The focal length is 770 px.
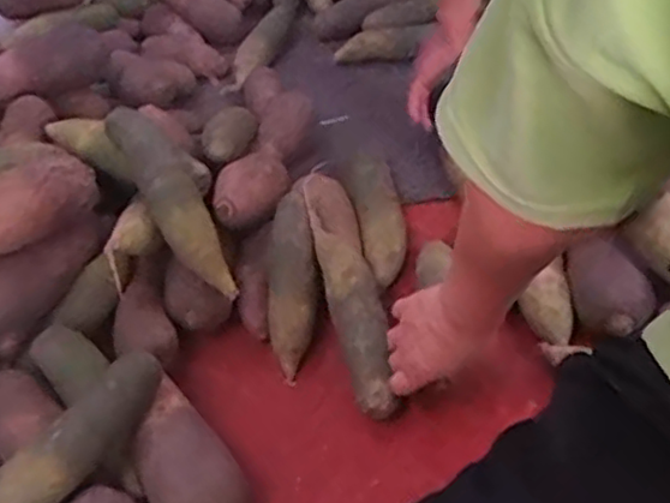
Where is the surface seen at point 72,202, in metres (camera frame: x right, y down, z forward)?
(-0.267, -0.050, 0.766)

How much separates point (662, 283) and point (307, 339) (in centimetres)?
36.2

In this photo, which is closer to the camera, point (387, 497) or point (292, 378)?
point (387, 497)

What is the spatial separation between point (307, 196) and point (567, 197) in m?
0.498

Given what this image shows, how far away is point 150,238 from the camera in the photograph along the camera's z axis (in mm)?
799

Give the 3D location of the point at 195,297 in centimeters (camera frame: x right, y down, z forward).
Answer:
(-14.5, 4.7, 78.8)

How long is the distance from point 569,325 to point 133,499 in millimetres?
450

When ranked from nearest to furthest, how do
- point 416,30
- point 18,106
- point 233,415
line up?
1. point 233,415
2. point 18,106
3. point 416,30

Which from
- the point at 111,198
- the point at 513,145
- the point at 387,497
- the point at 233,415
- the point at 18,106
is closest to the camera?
the point at 513,145

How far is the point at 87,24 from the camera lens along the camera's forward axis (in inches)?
45.53

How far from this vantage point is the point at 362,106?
1104mm

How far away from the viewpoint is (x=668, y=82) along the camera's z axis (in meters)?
0.252

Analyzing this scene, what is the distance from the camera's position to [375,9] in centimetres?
125.4

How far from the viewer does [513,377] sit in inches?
30.58

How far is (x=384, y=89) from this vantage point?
112.2 centimetres

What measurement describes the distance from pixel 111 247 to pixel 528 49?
21.96 inches

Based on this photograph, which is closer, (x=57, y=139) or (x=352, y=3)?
(x=57, y=139)

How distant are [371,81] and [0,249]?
23.98 inches

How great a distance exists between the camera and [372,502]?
675 millimetres

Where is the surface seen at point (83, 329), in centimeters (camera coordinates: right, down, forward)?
(-25.5, 7.9, 76.6)

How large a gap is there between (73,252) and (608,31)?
0.668m

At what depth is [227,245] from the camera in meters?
0.847

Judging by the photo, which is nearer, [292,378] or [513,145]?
[513,145]
